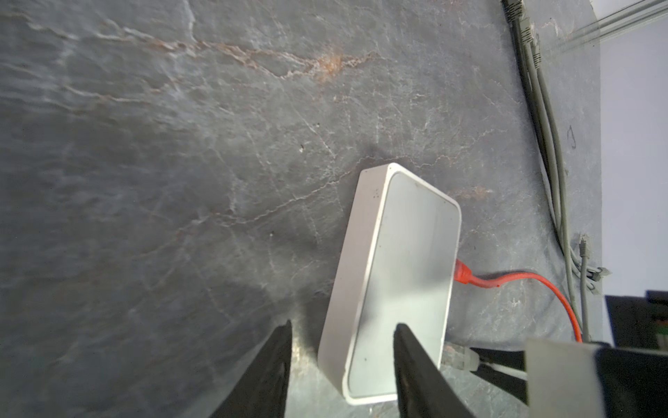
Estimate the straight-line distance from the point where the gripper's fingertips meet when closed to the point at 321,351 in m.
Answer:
0.026

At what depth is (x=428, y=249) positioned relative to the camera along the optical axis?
130 millimetres

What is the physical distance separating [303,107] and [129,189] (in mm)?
75

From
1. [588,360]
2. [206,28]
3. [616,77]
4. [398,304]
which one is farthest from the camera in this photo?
[616,77]

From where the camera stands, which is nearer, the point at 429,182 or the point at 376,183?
the point at 376,183

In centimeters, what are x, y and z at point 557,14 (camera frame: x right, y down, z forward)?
(32.2, -26.2, 34.4)

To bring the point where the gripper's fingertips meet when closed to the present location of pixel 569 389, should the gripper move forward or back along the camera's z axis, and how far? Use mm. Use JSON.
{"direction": "back", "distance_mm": 23}

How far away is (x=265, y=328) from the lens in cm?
10.2

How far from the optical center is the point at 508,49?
246 mm

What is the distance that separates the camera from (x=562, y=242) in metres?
0.316

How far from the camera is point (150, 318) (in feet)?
0.264

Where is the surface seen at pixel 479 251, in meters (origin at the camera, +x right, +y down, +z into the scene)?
(0.122, 0.037, 0.204)

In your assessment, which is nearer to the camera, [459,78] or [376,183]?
[376,183]

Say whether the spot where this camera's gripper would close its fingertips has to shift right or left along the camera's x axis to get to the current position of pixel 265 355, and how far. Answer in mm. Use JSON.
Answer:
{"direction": "left", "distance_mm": 22}

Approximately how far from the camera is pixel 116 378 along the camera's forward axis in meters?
0.076

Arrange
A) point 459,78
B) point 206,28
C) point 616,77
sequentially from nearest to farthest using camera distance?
point 206,28 < point 459,78 < point 616,77

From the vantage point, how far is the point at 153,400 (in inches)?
3.17

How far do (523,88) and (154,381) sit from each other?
0.377 metres

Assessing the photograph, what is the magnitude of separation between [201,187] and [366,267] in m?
0.074

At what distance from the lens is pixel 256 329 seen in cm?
10.0

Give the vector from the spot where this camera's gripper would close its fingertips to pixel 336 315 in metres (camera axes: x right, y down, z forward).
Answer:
(0.000, -0.002, 0.018)

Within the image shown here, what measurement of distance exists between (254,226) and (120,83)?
0.206 ft

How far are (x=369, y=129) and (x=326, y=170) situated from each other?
0.125 feet

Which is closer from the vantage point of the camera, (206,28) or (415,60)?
(206,28)

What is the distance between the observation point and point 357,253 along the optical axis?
0.372 feet

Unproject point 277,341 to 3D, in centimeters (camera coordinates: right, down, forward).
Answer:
(-2.1, 4.3, 8.0)

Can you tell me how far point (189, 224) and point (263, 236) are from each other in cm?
2.8
